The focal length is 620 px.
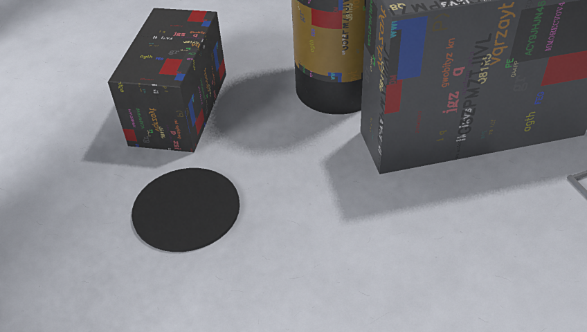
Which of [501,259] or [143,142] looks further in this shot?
[143,142]

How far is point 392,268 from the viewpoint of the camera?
0.48m

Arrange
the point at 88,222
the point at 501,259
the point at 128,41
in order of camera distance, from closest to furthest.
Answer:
the point at 501,259, the point at 88,222, the point at 128,41

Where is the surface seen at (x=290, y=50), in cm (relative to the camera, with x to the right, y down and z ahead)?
(-0.3, -12.9, 69.6)

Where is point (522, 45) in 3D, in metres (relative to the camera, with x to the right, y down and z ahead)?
(0.179, -0.094, 0.486)

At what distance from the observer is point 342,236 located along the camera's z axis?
0.51 meters

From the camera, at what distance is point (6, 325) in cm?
46.3

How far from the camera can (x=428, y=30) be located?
0.46m

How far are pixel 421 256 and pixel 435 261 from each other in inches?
0.44

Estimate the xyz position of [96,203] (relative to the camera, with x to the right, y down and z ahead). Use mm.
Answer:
(-173, 33, 546)

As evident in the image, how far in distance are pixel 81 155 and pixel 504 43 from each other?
15.33 inches

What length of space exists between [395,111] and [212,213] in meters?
0.17

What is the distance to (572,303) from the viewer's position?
0.46 meters

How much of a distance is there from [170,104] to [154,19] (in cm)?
11.1

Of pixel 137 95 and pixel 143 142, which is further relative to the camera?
pixel 143 142

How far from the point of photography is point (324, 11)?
0.54 meters

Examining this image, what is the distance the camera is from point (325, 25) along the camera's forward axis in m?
0.55

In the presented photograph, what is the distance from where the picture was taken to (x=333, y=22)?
1.776 ft

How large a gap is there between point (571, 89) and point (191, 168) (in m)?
0.34

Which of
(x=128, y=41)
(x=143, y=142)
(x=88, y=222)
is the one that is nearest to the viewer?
(x=88, y=222)

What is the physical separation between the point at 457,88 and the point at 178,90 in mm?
233

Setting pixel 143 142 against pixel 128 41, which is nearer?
pixel 143 142

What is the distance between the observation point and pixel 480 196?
20.98 inches
